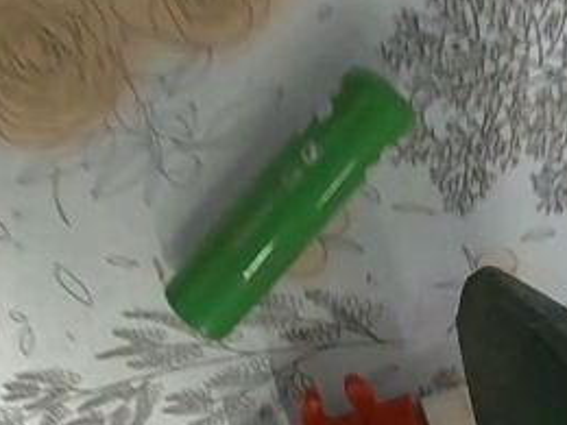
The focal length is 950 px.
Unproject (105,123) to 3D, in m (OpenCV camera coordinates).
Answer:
(-0.041, -0.021, 0.213)

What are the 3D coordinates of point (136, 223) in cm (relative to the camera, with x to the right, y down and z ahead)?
(-3.5, 0.2, 22.3)

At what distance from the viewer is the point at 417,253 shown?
0.751 ft

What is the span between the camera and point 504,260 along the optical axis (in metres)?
0.23

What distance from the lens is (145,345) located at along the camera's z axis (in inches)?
9.21

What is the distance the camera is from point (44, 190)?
21.8 centimetres

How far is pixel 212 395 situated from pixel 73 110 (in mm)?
81

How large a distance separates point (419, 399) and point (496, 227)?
4.6 centimetres

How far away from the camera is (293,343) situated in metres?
0.24

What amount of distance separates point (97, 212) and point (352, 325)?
2.69 inches

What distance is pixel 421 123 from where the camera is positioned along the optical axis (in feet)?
0.71

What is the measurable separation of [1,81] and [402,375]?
4.76 inches

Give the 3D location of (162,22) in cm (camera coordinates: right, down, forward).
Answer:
(-2.7, -4.2, 20.6)

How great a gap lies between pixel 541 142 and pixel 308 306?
2.64 inches

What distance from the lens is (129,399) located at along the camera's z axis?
9.43 inches

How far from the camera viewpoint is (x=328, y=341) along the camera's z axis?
23.6cm

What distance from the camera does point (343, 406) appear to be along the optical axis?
0.794 feet
